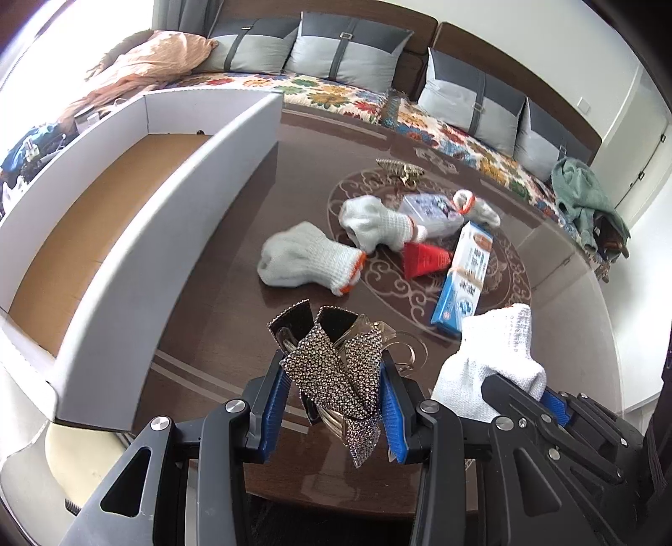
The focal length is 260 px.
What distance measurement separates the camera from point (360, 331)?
11.7cm

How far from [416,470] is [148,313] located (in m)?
0.28

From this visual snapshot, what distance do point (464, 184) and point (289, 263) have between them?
1.538 ft

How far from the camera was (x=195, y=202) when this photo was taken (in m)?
0.21

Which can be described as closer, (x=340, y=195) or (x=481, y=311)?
(x=481, y=311)

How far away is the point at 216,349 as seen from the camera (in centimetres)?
21.5

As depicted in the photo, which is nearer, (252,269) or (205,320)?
(205,320)

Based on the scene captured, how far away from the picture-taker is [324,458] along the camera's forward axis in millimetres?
185

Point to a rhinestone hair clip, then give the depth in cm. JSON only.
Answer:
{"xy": [336, 366], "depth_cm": 10.0}

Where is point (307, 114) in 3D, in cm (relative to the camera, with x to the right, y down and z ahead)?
(-5.1, -42.2, 51.0)

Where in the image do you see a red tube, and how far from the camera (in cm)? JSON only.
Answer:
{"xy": [424, 261], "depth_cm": 29.2}

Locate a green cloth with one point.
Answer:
[584,198]

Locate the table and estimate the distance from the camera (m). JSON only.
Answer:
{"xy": [235, 319], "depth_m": 0.233}

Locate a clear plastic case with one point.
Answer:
(433, 212)

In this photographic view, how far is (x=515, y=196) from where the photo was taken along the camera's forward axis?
1.795ft

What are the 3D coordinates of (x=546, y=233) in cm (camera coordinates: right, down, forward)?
(58.0, -15.6, 49.5)

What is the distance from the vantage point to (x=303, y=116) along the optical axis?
499 mm

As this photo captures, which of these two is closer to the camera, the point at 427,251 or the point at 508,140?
the point at 427,251

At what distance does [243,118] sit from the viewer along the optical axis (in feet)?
0.82

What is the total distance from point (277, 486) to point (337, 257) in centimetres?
21.3

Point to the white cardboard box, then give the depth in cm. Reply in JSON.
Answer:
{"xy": [168, 202], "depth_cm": 16.7}

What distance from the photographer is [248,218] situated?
0.30 m

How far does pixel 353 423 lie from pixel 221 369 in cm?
14.8
